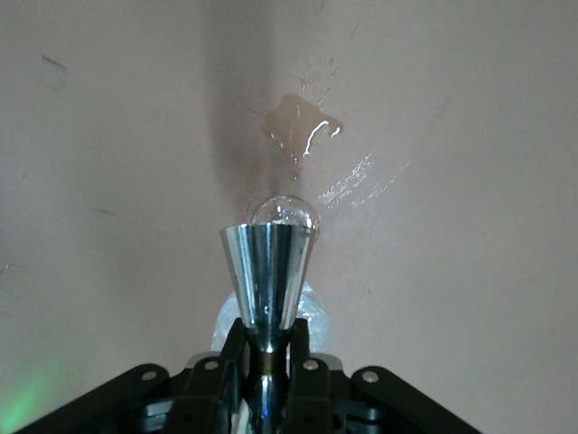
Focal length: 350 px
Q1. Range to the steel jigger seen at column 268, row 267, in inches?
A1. 5.2 in

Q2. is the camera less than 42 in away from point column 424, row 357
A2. yes

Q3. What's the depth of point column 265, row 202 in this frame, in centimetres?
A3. 34.2 cm

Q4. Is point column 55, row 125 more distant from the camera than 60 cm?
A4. no

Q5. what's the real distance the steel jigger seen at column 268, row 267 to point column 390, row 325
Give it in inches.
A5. 12.9 in

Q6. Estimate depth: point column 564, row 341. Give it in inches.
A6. 16.3 in

